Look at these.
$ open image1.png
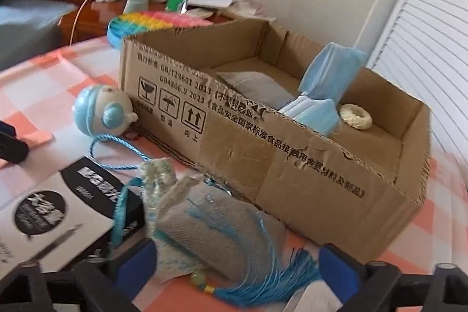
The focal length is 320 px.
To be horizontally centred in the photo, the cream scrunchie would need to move left.
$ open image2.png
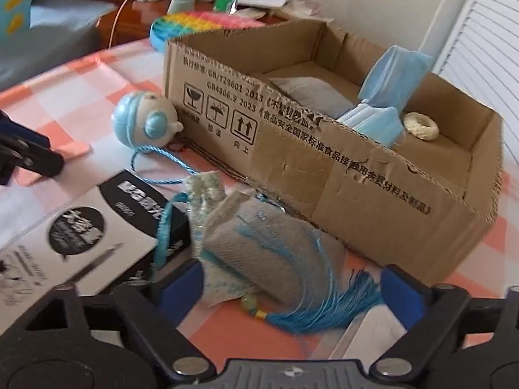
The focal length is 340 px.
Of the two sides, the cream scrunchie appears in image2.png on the right.
